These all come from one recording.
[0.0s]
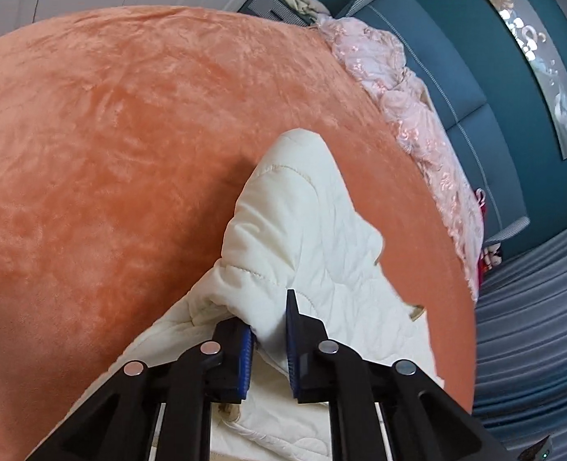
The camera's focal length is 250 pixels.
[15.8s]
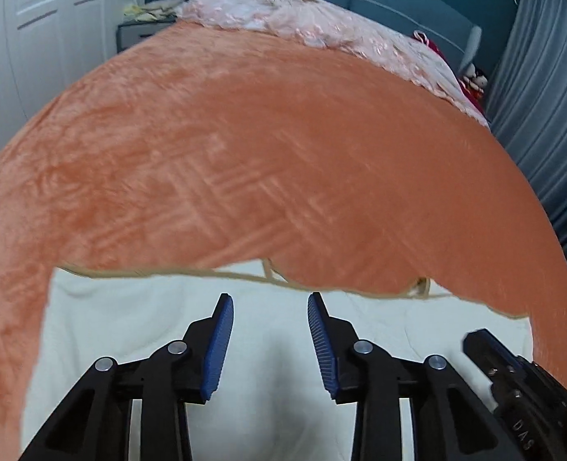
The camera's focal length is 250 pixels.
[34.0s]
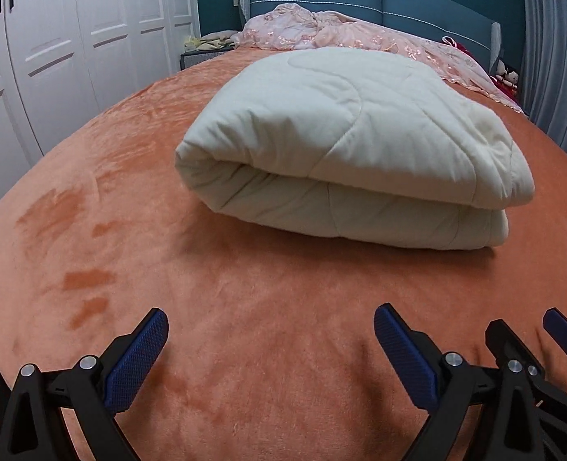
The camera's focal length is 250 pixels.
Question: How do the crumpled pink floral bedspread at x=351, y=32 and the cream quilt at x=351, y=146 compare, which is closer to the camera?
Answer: the cream quilt

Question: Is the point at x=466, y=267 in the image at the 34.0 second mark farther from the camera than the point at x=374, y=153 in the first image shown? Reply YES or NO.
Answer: NO

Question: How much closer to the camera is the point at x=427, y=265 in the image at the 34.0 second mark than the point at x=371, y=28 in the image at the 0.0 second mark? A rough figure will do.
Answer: 784 mm

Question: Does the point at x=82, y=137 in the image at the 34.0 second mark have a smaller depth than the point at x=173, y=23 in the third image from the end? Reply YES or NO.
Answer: NO

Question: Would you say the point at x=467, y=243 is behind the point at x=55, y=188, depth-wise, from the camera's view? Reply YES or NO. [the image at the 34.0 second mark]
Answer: NO

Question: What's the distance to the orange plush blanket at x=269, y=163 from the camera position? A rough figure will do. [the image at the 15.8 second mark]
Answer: 330 mm

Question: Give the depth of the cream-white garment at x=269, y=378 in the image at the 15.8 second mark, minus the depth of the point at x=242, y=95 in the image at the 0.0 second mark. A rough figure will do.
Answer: -165 mm

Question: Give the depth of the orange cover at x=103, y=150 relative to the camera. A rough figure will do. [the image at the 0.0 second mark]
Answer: 163 mm

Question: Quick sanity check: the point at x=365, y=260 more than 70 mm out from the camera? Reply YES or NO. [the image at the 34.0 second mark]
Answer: YES

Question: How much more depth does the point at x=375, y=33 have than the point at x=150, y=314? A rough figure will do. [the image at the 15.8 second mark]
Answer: 733 mm

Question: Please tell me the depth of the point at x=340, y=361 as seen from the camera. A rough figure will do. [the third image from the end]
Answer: 69 mm

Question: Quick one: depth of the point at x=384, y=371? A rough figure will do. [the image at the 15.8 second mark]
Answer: 62 mm

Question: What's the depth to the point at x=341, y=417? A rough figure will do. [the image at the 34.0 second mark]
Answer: 96 mm

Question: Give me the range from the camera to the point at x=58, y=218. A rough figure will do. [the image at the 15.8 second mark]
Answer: 204 mm

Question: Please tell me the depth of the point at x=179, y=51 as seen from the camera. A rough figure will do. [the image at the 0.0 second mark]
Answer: 262 mm

